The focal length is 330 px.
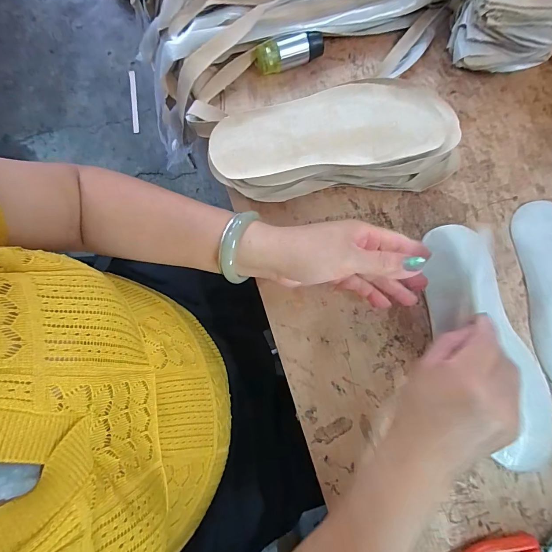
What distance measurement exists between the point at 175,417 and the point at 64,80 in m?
1.466

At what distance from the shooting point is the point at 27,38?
122.0cm

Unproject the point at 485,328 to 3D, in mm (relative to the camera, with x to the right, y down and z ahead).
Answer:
(164, 41, 265)

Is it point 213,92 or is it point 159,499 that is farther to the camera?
point 213,92

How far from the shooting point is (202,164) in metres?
0.558

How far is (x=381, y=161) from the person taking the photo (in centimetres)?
33.4

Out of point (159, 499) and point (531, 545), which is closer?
point (159, 499)

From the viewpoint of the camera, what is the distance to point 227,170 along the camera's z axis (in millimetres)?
327

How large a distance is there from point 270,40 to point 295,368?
1.221ft

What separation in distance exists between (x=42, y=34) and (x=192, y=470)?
66.90 inches

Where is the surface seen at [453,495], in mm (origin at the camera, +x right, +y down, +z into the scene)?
(168, 209, 326)

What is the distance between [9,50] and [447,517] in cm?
186.2

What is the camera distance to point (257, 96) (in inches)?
15.65

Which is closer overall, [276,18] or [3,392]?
[3,392]

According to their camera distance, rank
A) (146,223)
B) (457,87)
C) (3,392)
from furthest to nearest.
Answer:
(457,87)
(146,223)
(3,392)

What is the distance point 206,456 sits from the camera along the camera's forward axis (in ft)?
1.045

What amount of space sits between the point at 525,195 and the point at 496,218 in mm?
46

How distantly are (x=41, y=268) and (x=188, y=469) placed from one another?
21.6 centimetres

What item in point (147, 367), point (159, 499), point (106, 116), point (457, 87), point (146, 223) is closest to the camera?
point (159, 499)

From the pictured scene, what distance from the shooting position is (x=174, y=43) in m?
0.377

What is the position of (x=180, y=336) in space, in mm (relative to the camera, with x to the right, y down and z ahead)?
(-100, 62, 338)

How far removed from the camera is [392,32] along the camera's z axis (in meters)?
0.410

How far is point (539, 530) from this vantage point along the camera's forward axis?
324 mm
